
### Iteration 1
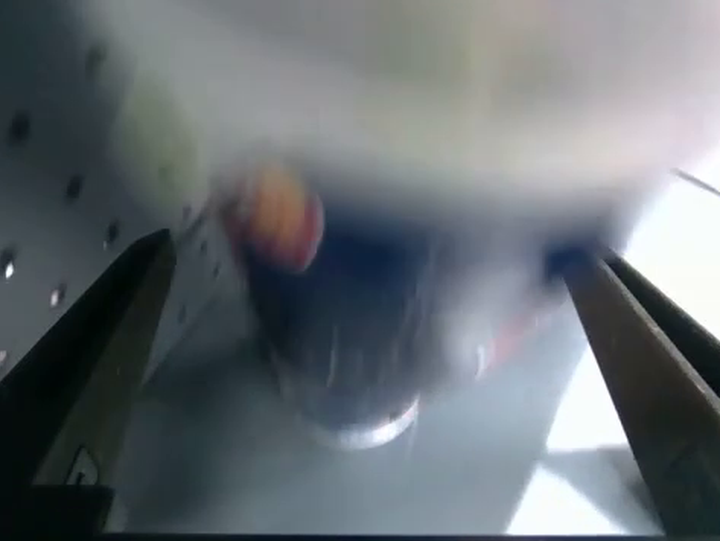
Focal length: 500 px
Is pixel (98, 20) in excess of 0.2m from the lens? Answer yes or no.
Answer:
No
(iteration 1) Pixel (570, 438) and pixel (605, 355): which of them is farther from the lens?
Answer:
Pixel (570, 438)
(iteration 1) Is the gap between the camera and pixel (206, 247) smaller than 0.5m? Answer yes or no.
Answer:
Yes

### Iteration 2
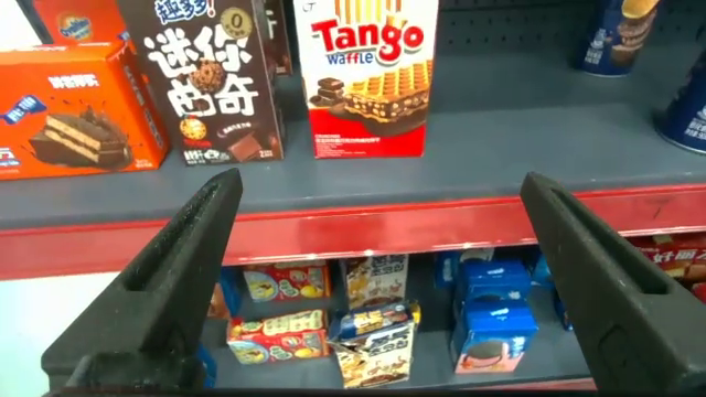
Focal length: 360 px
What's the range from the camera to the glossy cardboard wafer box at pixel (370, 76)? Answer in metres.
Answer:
0.269m
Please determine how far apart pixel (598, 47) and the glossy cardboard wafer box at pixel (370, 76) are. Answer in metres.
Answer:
0.322m
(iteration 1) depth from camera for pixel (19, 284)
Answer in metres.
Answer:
0.124m
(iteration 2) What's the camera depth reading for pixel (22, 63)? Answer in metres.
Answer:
0.253m
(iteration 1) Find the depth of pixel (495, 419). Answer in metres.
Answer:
0.220m
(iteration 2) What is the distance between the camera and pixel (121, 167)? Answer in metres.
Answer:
0.315m
